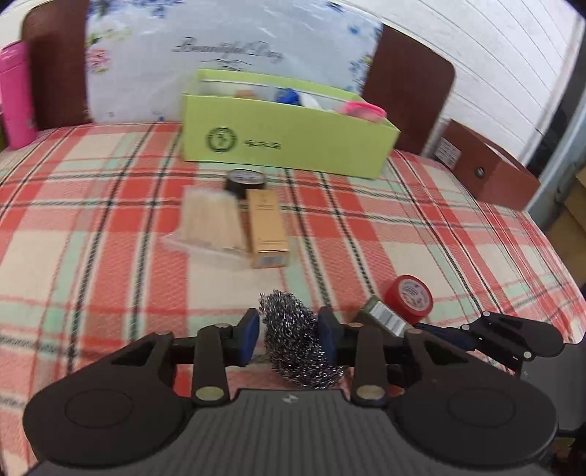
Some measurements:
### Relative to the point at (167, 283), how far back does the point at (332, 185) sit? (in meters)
0.151

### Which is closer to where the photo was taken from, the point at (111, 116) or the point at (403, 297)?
point at (403, 297)

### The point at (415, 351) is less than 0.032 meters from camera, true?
No.

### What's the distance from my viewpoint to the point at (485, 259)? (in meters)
0.349

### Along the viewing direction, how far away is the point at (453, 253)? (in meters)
0.330

